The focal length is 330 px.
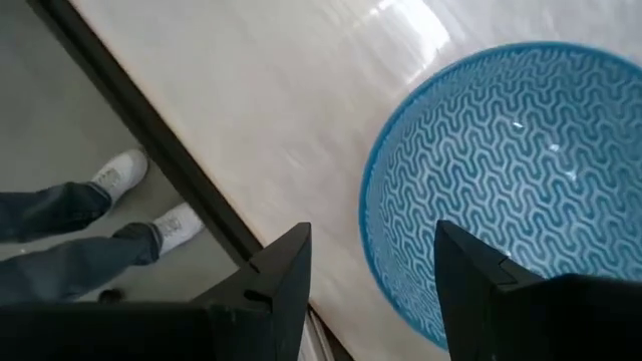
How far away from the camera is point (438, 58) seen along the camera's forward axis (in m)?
0.164

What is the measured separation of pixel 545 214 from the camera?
0.161 meters

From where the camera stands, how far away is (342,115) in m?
0.175

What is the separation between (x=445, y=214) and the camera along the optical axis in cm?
16.7

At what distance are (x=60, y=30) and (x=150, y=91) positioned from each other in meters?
0.071

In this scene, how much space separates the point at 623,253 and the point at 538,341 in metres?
0.153

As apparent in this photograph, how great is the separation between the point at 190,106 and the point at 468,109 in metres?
0.151

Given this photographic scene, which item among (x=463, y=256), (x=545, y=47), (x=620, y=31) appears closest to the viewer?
(x=463, y=256)

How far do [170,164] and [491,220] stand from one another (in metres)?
0.181

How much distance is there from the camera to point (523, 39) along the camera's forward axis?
159 millimetres

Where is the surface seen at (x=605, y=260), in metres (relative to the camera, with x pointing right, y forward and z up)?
(0.139, 0.157, -0.038)

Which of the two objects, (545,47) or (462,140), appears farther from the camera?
(462,140)

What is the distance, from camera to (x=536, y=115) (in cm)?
15.1

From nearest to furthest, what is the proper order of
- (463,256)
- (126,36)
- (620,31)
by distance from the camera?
(463,256) → (620,31) → (126,36)

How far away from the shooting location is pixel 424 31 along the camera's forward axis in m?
0.164

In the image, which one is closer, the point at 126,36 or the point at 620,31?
the point at 620,31

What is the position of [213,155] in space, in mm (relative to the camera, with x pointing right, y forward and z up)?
(-62, 188, 15)

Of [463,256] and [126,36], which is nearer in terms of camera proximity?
[463,256]

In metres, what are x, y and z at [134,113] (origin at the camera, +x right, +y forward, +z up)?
(-0.111, 0.193, 0.041)

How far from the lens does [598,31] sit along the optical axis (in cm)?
15.2

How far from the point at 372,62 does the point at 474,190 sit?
84 mm

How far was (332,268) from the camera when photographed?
0.183 meters

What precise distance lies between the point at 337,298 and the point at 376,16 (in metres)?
0.154
